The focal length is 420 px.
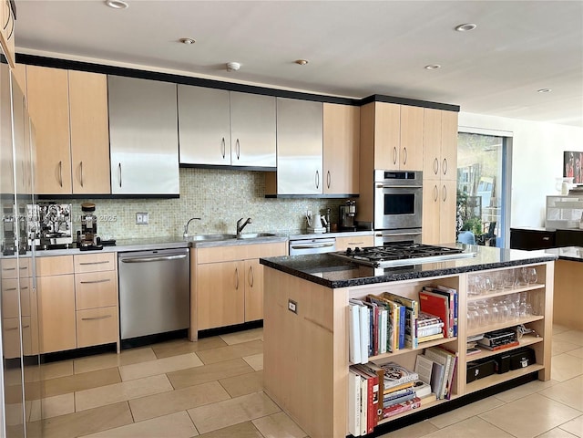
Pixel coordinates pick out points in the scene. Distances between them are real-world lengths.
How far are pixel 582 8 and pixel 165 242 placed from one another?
369cm

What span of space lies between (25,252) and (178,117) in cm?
248

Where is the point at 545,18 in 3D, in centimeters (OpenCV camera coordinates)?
(182, -143, 299)

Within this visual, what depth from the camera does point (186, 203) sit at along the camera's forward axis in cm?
448

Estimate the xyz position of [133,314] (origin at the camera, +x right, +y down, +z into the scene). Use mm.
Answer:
(-1410, 849, 3727)

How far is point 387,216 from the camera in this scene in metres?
5.09

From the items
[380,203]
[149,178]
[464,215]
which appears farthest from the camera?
[464,215]

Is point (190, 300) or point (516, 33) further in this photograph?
point (190, 300)

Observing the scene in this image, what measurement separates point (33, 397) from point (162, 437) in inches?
29.4

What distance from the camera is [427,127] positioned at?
17.4 ft

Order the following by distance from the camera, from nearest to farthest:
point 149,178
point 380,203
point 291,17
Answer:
point 291,17 → point 149,178 → point 380,203

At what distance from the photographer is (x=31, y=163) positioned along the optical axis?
95.0 inches

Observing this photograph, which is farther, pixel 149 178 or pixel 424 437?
pixel 149 178

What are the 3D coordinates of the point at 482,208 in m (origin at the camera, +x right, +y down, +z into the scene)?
(3.14, -0.17, 6.88)

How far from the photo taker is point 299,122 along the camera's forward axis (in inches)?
187

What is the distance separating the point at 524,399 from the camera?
2840 millimetres

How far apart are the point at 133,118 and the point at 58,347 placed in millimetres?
2086

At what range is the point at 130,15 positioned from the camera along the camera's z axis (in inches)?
115

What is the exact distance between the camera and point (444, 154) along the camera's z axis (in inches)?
215

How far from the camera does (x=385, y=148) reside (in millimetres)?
5020

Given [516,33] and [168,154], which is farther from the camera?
[168,154]

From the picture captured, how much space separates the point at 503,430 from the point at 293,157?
3239 mm

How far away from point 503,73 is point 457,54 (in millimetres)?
976
